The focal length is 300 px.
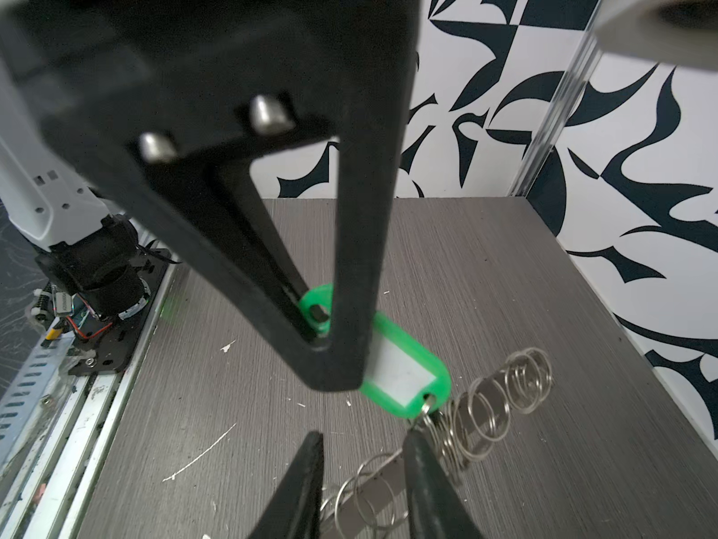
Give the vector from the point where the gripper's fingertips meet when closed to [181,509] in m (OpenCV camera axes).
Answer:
(-0.175, 0.169, 0.204)

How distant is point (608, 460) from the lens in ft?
1.144

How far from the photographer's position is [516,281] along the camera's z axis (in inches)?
20.63

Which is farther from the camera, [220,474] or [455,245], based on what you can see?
[455,245]

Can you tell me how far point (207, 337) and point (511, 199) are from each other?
66.5 centimetres

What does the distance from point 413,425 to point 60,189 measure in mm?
368

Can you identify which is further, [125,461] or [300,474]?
[125,461]

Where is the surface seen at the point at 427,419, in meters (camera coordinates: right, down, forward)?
(0.020, 0.042, 0.089)

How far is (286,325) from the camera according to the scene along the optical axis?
7.3 cm

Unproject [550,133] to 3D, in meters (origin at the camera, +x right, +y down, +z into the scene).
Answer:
(0.413, -0.275, 0.640)

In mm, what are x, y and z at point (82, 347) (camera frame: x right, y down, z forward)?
(-345, 92, 385)

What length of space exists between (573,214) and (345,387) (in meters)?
0.701

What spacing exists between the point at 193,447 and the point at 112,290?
204mm

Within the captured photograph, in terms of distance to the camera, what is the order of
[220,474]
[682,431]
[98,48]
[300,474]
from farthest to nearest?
[682,431], [220,474], [300,474], [98,48]

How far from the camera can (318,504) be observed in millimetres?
81

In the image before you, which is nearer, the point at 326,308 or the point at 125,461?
the point at 326,308

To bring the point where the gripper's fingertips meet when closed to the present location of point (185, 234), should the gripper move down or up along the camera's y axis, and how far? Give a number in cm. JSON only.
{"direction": "up", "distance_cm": 5.8}

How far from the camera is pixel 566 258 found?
574 mm

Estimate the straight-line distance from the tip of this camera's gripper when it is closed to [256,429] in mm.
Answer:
306

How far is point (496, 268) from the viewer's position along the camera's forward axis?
1.773 feet

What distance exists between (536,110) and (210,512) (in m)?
0.820

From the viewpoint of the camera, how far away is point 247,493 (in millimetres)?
309

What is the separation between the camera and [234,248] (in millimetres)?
70

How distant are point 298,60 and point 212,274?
4.4 cm

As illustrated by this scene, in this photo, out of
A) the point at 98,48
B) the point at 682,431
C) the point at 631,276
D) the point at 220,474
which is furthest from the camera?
the point at 631,276

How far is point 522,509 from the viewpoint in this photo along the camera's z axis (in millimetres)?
312

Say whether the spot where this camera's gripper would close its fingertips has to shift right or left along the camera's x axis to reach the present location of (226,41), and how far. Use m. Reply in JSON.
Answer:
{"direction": "left", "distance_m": 0.021}
